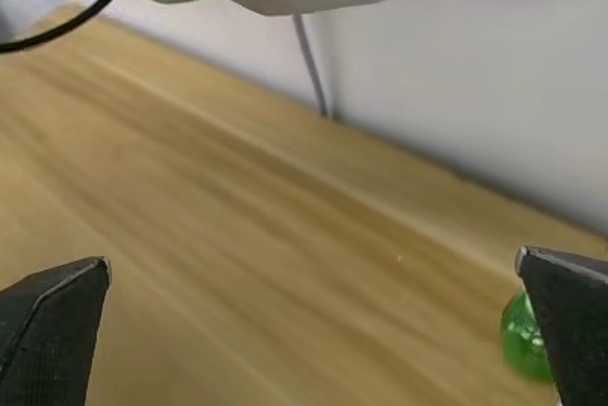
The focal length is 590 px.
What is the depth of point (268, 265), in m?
0.406
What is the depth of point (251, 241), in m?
0.424
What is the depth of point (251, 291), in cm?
39.4
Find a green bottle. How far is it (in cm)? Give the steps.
Pixel: (524, 341)
Opposite edges: (512, 298), (532, 379)
Apparent span = √((532 − 512)² + (379 − 298)²) = 83 px
Physical span ≈ 4.4 cm
Depth = focal length × physical span ÷ apparent span = 590 × 4.4 ÷ 83 = 31.3 cm
